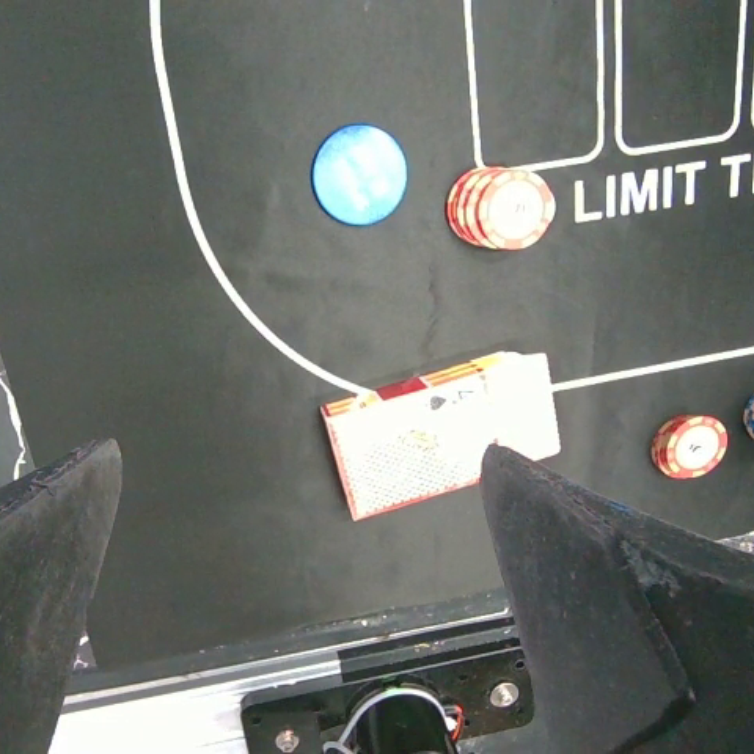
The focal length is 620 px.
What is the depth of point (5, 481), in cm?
33.7
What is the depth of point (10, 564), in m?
0.10
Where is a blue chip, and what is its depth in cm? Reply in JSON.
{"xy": [358, 168], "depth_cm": 31.1}
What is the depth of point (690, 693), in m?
0.07
